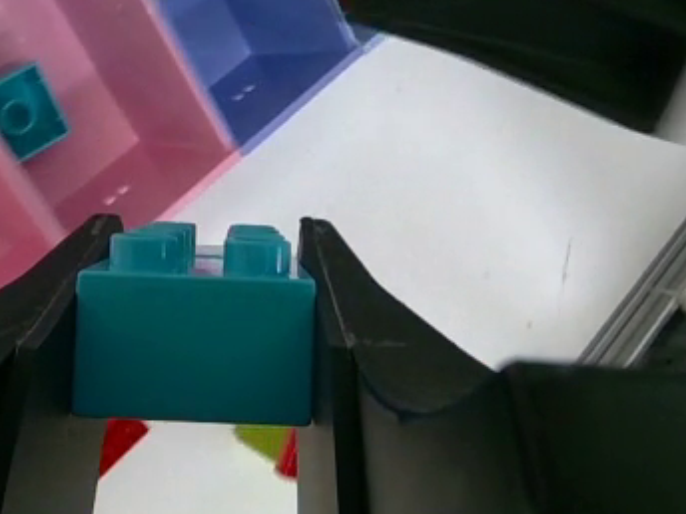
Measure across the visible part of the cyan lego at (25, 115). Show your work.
Actual span ≈ 3.2 cm
Endpoints: (4, 77), (44, 148)
Span in the image = √((44 - 4)² + (148 - 77)²) = 81 px
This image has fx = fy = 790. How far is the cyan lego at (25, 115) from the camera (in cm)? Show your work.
Distance from the camera = focal length · actual span / span in the image = 790 · 3.2 / 81 = 31.2 cm
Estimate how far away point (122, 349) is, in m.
0.103
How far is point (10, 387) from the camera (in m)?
0.074
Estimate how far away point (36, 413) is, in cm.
8.1
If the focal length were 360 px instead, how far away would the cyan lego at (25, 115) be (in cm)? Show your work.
Distance from the camera = focal length · actual span / span in the image = 360 · 3.2 / 81 = 14.2 cm
